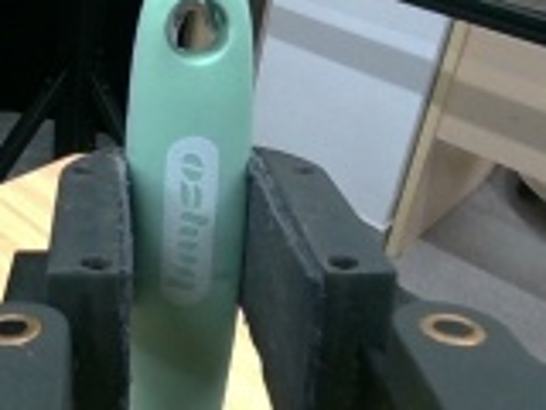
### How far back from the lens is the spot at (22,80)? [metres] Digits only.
1.970

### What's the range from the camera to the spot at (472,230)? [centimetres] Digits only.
193.7

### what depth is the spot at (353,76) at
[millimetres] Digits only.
1617

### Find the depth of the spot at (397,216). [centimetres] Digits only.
170.2

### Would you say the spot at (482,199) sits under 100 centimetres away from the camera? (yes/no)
no

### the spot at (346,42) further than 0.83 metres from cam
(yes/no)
yes

